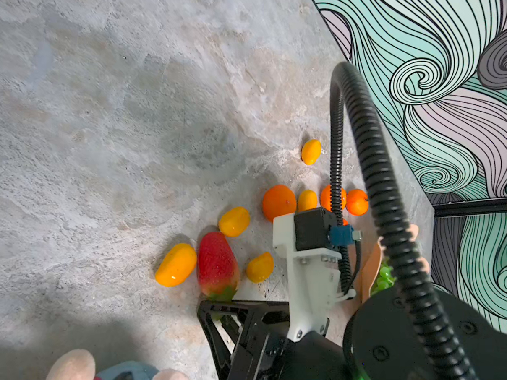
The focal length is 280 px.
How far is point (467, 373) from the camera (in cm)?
7.6
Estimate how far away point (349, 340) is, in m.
0.123
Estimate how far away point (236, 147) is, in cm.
31.9
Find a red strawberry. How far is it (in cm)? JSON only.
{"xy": [218, 269], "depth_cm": 25.7}
